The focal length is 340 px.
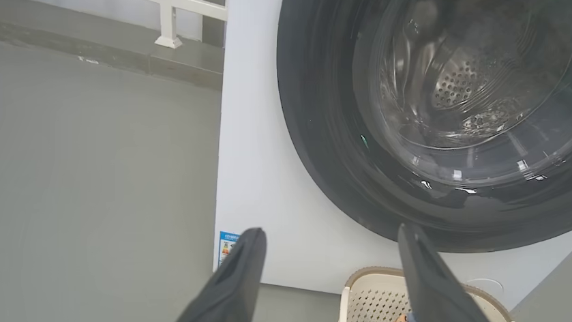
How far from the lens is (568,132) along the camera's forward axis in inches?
14.27

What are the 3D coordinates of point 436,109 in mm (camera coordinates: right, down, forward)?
(192, -66, 407)

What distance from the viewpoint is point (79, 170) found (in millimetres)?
737

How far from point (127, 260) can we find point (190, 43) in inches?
30.60

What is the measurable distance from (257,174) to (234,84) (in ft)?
0.39

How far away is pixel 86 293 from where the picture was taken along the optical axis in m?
0.52

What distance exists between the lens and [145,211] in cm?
67.3

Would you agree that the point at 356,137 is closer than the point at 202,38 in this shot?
Yes

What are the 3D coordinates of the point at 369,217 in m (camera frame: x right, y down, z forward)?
(0.105, 0.072, 0.412)

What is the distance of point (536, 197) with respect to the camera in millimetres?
372

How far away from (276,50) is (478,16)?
220mm

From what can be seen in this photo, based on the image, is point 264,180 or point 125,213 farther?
point 125,213

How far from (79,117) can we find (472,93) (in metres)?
0.88

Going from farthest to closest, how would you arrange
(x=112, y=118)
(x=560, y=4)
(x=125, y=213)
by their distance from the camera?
(x=112, y=118) > (x=125, y=213) > (x=560, y=4)

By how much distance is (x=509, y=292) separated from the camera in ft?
1.75

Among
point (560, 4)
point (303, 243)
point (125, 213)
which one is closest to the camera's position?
point (560, 4)

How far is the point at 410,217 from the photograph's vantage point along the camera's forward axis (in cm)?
40.3

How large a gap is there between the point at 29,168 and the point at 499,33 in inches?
32.76

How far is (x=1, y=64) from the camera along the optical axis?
102.4 centimetres

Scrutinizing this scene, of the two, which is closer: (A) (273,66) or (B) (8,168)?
(A) (273,66)

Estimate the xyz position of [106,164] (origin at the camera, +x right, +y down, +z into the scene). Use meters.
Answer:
(-0.371, 0.009, 0.764)

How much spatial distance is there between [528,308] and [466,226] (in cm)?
40.2

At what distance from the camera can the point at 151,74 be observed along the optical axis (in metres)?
1.11
